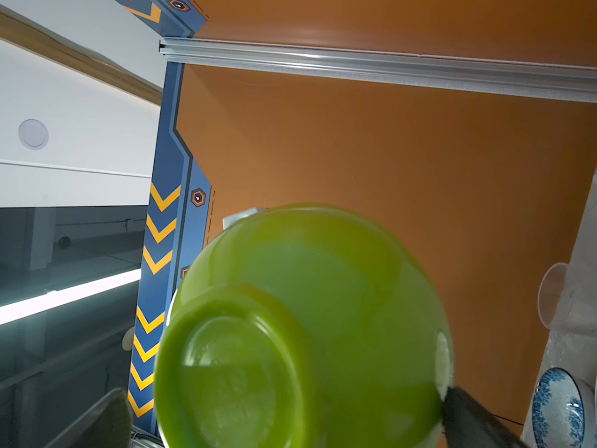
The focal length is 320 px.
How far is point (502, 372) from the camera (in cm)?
64.1
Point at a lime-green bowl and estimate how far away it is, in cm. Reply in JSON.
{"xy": [303, 363], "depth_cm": 7.4}
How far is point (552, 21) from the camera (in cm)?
45.4
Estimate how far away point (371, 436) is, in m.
0.081
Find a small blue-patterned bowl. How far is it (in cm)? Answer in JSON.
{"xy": [563, 416], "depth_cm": 45.3}
